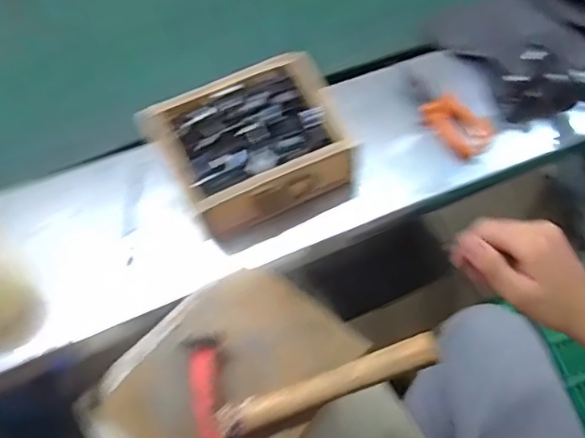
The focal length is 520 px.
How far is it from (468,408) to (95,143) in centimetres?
57.4

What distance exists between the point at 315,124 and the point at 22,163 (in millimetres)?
364

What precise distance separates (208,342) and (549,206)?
1012mm

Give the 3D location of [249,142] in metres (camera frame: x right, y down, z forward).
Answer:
(-0.043, -0.081, 0.588)

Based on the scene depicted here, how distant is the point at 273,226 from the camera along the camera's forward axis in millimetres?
598

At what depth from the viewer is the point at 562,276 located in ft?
1.227

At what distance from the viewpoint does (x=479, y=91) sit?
2.065 feet

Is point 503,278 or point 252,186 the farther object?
point 252,186

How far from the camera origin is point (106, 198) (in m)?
0.595

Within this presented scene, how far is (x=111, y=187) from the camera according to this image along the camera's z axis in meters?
0.600

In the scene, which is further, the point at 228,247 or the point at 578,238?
the point at 578,238

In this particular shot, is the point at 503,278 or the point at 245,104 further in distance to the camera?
the point at 245,104

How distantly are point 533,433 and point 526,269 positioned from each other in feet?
0.869

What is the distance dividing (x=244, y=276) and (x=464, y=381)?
0.305 meters

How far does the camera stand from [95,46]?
0.758 metres

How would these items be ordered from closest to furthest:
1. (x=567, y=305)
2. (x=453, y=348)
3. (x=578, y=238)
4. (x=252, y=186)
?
(x=567, y=305)
(x=252, y=186)
(x=453, y=348)
(x=578, y=238)

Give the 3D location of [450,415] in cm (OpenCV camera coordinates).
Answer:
(19.5, 24.5, 61.7)

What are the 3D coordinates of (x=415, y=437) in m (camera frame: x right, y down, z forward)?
(0.138, 0.245, 0.561)

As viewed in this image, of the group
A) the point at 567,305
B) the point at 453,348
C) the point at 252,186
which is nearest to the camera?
the point at 567,305

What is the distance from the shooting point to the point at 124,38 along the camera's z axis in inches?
30.52

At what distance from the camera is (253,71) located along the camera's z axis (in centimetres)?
59.9

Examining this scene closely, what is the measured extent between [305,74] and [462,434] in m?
0.464

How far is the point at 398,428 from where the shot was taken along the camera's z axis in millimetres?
563
